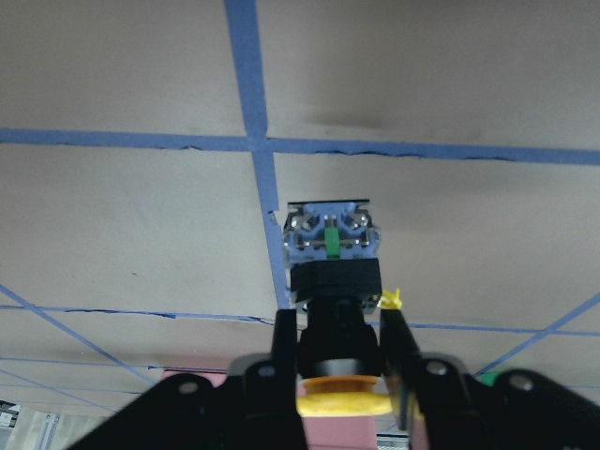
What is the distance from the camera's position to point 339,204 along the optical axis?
0.546 ft

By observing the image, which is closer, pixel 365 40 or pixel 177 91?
pixel 365 40

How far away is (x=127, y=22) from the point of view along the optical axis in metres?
0.146

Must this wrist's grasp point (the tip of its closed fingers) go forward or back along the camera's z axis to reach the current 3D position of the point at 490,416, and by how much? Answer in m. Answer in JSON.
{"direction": "back", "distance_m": 0.059}

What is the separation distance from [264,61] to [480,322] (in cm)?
31.8

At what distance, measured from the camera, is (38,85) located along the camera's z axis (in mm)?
171

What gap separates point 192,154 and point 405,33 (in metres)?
0.107

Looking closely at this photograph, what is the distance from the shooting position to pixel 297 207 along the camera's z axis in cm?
16.9

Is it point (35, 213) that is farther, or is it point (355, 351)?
point (35, 213)

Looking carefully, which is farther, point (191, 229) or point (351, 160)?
point (191, 229)

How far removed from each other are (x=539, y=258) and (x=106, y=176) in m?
0.257

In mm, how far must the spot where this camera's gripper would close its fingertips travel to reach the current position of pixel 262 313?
240

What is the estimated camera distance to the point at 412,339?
0.128m

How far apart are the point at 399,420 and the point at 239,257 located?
18.9cm

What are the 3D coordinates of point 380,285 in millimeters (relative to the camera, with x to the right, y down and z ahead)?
(25, 21, 152)

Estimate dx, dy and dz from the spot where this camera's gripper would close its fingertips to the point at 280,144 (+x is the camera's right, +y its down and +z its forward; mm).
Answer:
(-23, -74, 35)

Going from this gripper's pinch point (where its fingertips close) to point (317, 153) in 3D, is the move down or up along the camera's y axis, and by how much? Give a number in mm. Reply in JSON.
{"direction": "up", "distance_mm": 70}

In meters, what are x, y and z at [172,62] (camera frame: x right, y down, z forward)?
(-0.049, -0.058, 0.158)

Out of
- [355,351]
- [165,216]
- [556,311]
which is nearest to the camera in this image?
[355,351]

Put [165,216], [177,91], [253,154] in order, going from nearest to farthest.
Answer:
1. [177,91]
2. [253,154]
3. [165,216]

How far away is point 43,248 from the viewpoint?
29.6cm

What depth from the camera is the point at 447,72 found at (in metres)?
0.157

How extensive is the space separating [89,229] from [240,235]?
0.307 feet

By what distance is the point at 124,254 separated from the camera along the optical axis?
29.9 centimetres

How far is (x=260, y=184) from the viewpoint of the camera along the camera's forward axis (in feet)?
0.724

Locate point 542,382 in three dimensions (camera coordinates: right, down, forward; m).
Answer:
(0.056, 0.038, 0.104)

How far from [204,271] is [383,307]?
18.5cm
